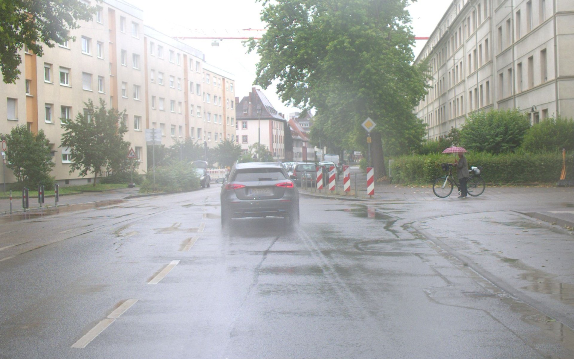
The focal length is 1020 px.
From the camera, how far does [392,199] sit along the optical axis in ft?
120

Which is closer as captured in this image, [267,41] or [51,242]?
[51,242]

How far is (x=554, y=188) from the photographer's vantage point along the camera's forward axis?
3880 centimetres

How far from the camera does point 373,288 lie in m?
37.2

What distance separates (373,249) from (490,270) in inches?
896

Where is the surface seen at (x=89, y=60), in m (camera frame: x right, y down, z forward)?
(-14.74, -8.61, 77.09)

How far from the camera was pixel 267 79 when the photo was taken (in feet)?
222

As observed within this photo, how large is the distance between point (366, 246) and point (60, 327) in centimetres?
3112

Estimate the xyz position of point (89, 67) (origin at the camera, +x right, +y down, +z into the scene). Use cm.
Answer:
(-1474, -813, 7718)

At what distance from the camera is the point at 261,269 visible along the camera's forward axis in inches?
873

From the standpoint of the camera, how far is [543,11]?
53894 millimetres

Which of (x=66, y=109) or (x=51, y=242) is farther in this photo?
(x=66, y=109)

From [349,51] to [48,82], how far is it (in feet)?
68.2

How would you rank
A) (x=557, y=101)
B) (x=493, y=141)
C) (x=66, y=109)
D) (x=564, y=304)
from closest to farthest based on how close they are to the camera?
(x=564, y=304)
(x=493, y=141)
(x=557, y=101)
(x=66, y=109)

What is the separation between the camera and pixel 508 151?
149ft

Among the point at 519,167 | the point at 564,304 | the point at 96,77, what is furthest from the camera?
the point at 96,77

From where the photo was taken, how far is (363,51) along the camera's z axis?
6273 cm

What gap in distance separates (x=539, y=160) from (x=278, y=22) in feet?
86.6

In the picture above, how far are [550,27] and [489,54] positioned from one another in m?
25.4

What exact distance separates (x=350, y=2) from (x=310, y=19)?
12.7 feet

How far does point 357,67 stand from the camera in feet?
207

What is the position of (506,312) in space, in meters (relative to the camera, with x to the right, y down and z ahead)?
(2.37, 1.45, 10.96)

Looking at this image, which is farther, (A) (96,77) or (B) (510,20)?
(A) (96,77)
